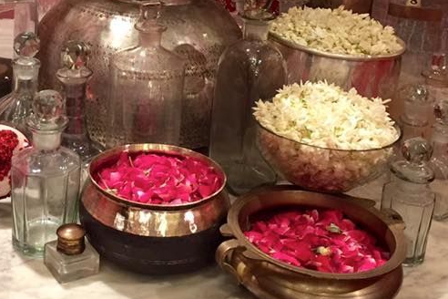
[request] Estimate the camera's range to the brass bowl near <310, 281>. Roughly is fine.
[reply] 1.4 meters.
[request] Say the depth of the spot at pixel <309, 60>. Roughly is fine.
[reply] 1.8 meters.
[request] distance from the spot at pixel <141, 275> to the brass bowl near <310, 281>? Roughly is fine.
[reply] 0.2 meters.
